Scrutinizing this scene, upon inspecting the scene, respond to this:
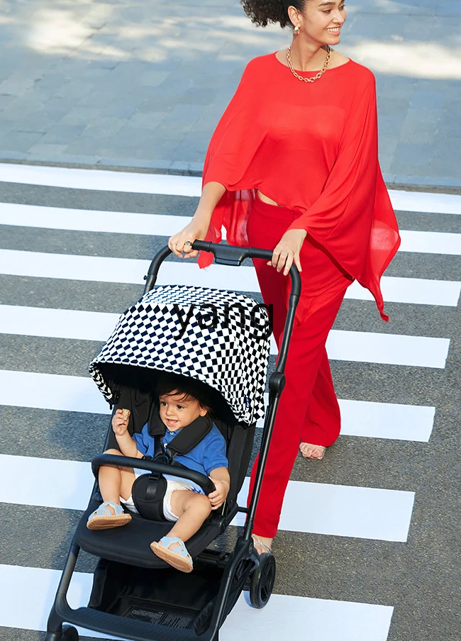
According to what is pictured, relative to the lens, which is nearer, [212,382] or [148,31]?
[212,382]

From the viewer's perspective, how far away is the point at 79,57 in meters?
12.3

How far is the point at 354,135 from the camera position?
442 cm

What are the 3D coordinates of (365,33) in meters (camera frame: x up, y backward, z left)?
(3.67, -12.95, -1.73)

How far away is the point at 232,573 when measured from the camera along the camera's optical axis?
13.2 ft

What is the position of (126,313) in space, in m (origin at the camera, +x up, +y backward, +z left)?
(0.03, -4.30, 0.44)

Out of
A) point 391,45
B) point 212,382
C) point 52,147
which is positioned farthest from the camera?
point 391,45

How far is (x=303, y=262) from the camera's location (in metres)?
4.63

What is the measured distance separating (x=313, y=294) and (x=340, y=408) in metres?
1.60

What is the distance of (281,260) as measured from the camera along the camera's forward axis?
425cm

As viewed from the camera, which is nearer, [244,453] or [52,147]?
[244,453]

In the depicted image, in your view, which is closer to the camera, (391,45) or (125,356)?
(125,356)

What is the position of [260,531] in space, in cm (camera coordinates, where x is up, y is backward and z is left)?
(-101, -485, -14)

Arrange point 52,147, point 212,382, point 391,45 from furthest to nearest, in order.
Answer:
point 391,45 → point 52,147 → point 212,382

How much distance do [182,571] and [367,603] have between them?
99 cm

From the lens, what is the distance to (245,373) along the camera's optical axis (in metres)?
4.17

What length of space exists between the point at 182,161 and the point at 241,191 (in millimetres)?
4737

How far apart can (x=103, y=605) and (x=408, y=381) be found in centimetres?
286

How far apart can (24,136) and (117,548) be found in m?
6.94

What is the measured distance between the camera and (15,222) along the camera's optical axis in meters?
8.46

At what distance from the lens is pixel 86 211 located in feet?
28.3

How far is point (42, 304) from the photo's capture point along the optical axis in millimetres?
7264

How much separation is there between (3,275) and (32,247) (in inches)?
19.5
